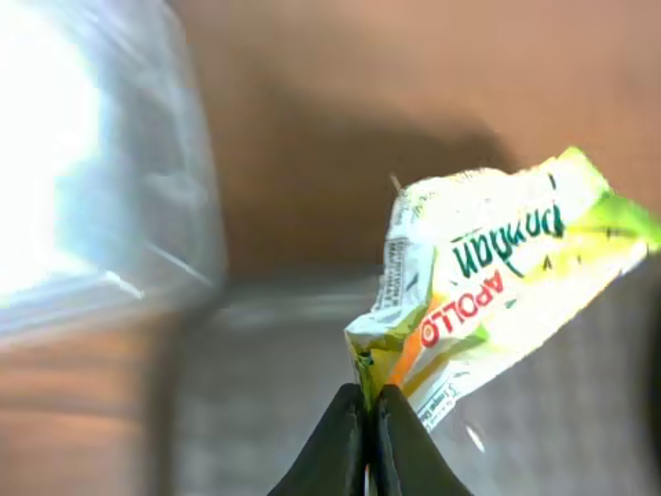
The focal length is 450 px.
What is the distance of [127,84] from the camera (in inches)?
8.08

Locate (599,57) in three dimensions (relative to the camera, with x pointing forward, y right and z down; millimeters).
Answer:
(248, 157, -111)

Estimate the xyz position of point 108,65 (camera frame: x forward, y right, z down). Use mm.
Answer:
(206, -99, -81)

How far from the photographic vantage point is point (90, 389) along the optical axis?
180 mm

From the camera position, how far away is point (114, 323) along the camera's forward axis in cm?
18.6

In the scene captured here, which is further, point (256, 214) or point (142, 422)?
point (256, 214)

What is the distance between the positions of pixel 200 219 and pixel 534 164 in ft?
0.55

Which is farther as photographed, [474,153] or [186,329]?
[474,153]

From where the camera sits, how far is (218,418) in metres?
0.18

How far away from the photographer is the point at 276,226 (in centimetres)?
20.3

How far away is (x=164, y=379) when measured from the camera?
0.18 m

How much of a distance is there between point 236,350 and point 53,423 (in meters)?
0.07

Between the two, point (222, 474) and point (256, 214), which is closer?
point (222, 474)

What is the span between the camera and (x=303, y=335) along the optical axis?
0.626ft

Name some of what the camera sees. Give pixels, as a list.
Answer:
- wrapper (500, 276)

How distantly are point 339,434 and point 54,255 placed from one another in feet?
0.51

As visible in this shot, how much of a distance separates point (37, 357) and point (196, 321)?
60 millimetres

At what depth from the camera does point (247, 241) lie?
19.9cm
